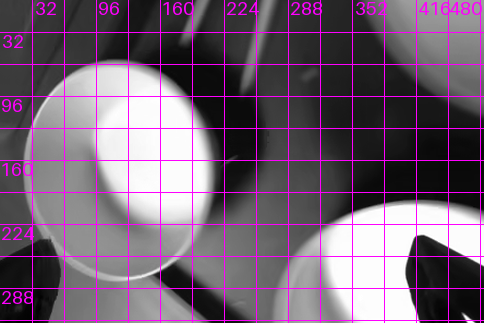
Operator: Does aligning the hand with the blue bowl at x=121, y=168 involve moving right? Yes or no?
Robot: No.
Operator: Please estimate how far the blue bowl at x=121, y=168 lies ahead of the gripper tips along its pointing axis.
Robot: Approximately 14.2 cm.
